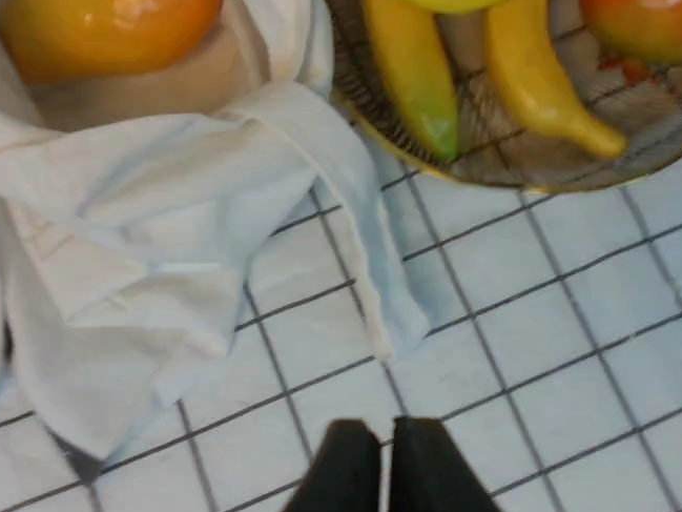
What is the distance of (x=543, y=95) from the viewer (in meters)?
0.455

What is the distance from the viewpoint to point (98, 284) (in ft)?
1.429

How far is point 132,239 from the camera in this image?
38.7 centimetres

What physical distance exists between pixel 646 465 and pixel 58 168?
0.286 m

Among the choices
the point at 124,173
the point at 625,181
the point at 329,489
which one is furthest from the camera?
the point at 625,181

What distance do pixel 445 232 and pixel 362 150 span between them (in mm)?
104

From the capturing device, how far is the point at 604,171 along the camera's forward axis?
45.7cm

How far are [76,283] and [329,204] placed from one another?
0.420 feet

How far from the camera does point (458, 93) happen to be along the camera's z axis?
48.8cm

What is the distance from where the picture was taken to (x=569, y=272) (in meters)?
0.463

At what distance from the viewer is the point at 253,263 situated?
46.7cm

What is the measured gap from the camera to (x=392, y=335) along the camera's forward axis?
419 millimetres

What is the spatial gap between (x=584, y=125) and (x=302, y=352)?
0.174 m

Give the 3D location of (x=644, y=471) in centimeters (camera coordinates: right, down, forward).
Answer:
(13.8, 9.8, 43.0)

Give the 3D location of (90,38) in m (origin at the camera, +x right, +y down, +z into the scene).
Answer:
(-0.120, -0.105, 0.460)

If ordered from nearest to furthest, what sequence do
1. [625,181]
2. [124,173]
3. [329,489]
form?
[329,489], [124,173], [625,181]

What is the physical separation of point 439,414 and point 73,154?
0.201m

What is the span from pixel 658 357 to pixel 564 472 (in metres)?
0.072

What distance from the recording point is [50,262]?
444 mm

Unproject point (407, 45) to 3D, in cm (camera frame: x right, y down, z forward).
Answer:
(3.2, -10.3, 46.3)

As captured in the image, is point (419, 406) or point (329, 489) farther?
point (419, 406)

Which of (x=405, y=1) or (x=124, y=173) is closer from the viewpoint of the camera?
(x=124, y=173)
